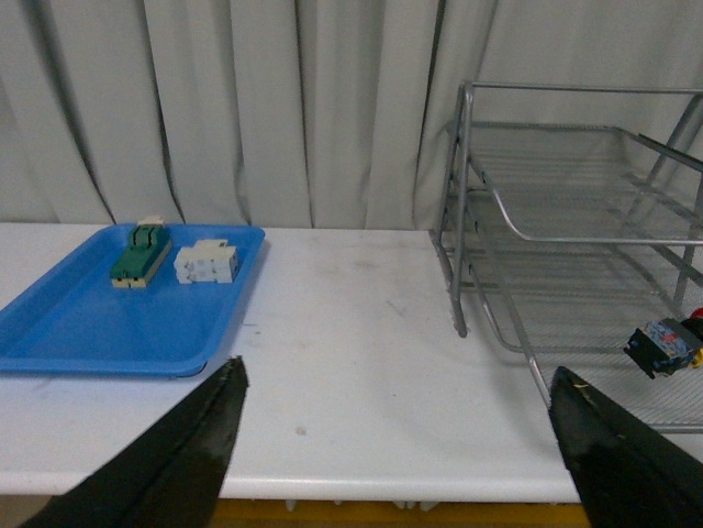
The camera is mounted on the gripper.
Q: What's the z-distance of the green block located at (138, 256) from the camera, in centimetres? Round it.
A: In this image, the depth of the green block located at (138, 256) is roughly 60 centimetres.
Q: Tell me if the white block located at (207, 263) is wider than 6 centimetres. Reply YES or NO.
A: YES
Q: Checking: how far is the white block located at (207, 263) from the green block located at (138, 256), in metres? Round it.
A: Between the white block located at (207, 263) and the green block located at (138, 256), the distance is 0.10 metres.
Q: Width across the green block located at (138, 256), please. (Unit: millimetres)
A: To grasp the green block located at (138, 256), the gripper must open about 54 millimetres.
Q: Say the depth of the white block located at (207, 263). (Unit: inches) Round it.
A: Along the camera's viewing axis, the white block located at (207, 263) is 23 inches out.
